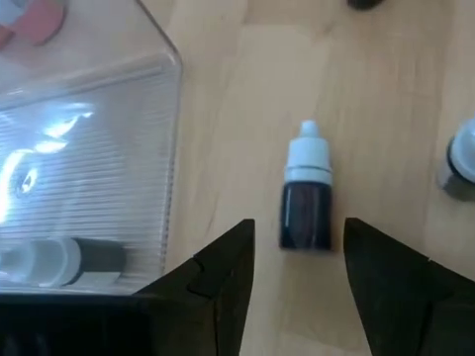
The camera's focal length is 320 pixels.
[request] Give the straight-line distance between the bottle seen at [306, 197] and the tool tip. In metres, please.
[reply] 0.014 metres.
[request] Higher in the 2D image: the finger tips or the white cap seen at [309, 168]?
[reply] The white cap seen at [309, 168].
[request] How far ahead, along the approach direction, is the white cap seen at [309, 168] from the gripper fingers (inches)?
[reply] 0.4 inches.
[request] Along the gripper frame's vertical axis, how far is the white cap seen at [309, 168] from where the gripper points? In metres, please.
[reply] Up 0.021 metres.
